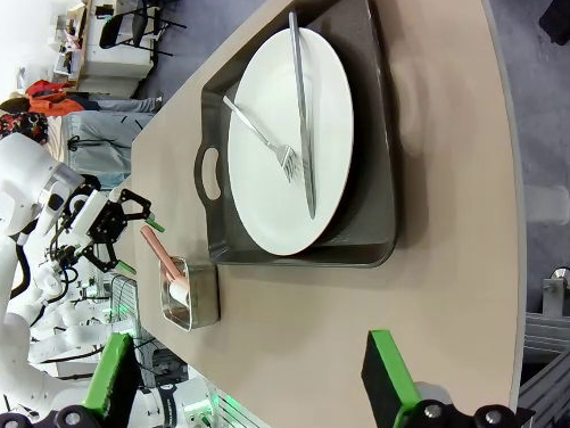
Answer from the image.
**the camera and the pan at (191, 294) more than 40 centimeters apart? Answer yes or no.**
yes

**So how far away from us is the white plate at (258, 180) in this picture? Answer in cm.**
about 52.5 centimeters

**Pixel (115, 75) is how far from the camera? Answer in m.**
about 3.977 meters

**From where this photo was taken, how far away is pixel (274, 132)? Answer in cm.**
about 49.2 centimeters

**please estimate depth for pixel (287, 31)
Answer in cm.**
about 44.4 centimeters

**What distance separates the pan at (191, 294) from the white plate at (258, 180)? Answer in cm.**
about 23.6 centimeters

